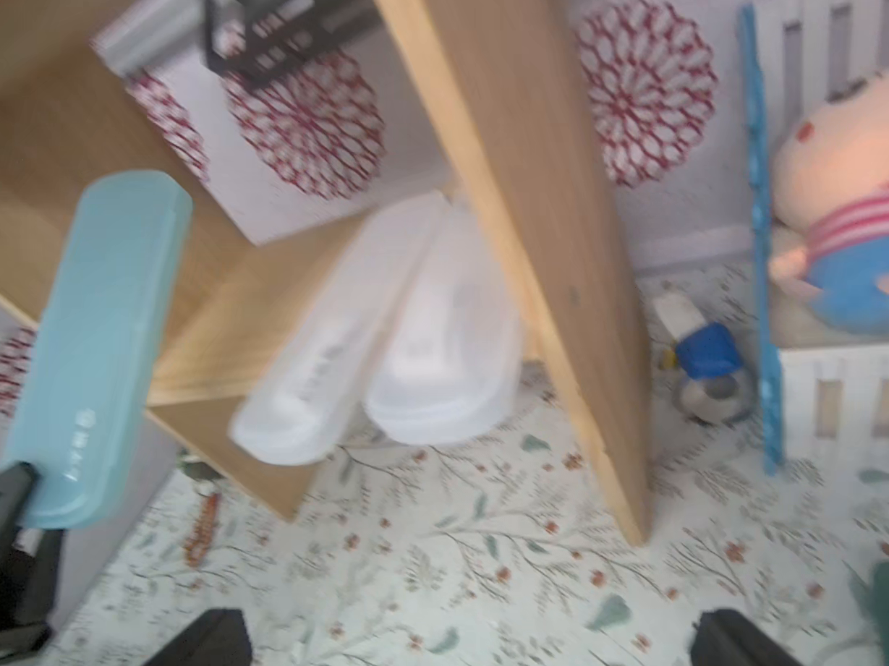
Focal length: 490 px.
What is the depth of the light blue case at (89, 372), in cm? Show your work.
Actual size ~ 21.7 cm
Endpoints: (48, 528), (142, 171)
Size in the image = sqrt((142 - 48)**2 + (528 - 171)**2) = 369 px
Depth = focal length * actual size / size in the image = 490 * 21.7 / 369 = 28.8 cm
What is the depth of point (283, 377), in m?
0.283
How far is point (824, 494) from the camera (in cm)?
33.7
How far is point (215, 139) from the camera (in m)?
0.657
